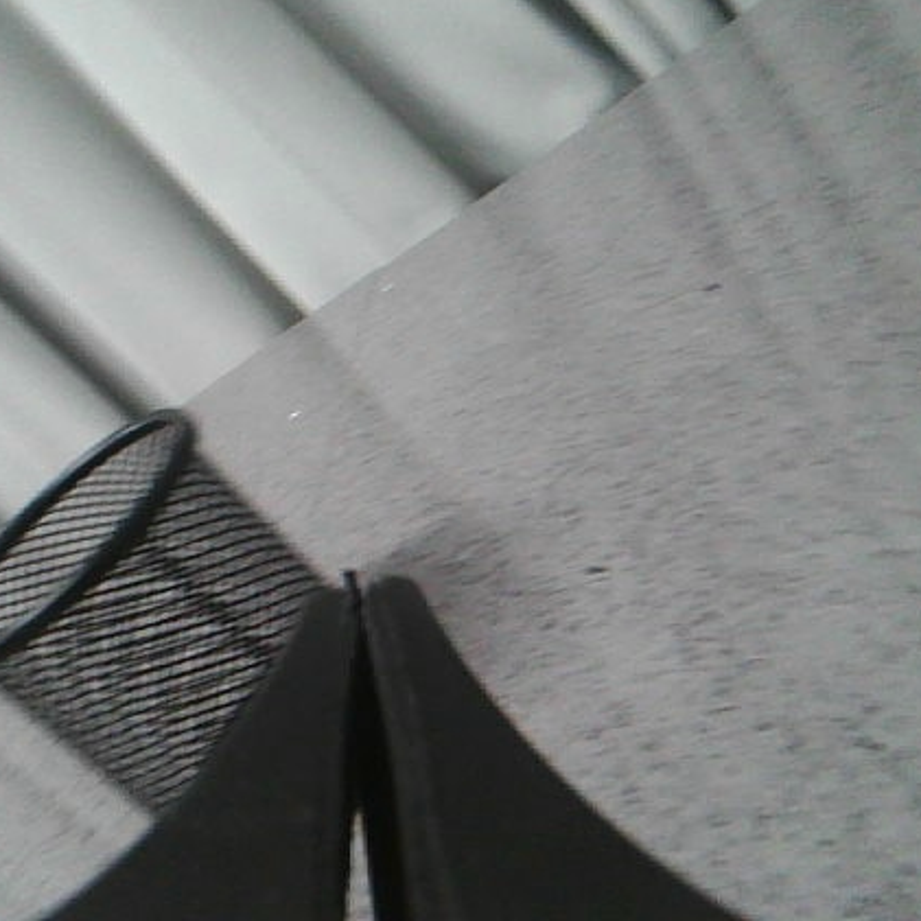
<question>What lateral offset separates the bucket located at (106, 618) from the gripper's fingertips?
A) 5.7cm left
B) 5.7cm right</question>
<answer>A) 5.7cm left</answer>
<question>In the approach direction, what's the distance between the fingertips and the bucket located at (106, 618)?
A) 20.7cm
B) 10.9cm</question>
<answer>B) 10.9cm</answer>
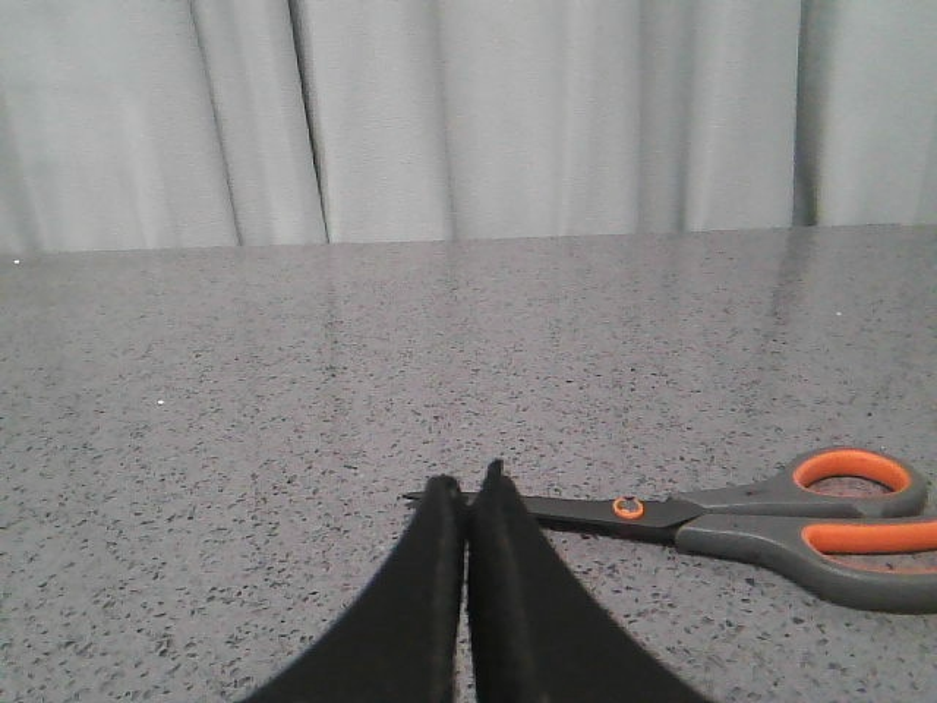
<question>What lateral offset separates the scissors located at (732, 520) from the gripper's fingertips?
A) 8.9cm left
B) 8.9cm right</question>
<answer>B) 8.9cm right</answer>
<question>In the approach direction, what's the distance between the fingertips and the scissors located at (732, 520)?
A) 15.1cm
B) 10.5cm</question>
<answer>B) 10.5cm</answer>
